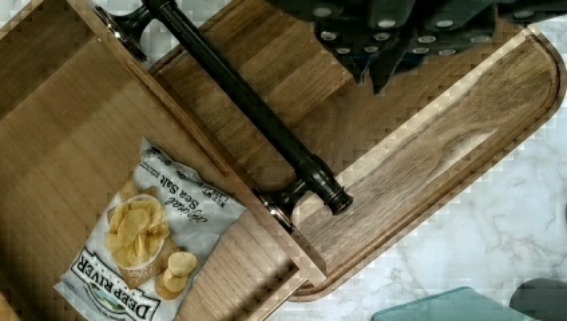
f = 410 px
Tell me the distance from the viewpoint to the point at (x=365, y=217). about 42.7 cm
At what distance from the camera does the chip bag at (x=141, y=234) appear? about 37.2 cm
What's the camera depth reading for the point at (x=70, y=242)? about 43.0 cm
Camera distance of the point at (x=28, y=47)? about 40.9 cm
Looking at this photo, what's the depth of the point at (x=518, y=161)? about 43.3 cm
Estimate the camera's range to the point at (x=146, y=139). about 41.9 cm
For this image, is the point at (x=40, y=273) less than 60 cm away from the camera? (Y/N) Y
